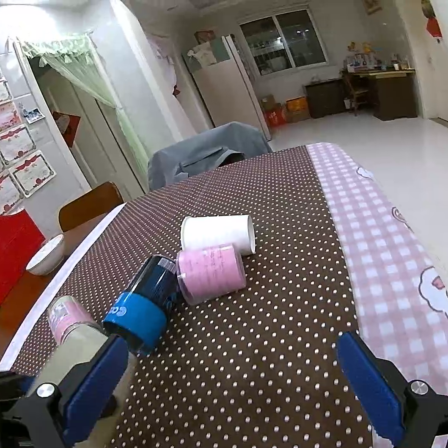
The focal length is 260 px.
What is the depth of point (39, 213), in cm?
112.5
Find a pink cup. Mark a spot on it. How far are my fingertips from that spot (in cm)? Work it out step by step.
Where the fingertips would meet: pixel (235, 334), depth ≈ 12.9 cm
Pink cup: pixel (209, 273), depth ≈ 27.8 cm
Forward = object depth - fingertip depth = 27.8 - 12.9 = 14.9 cm
Right of the fingertips ≈ -2.6 cm
Down from the fingertips ≈ -2.4 cm
Straight-line distance = sqrt(forward^2 + right^2 + down^2) = sqrt(14.9^2 + (-2.6)^2 + (-2.4)^2) = 15.3 cm
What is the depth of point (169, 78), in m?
2.146
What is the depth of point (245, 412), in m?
0.190
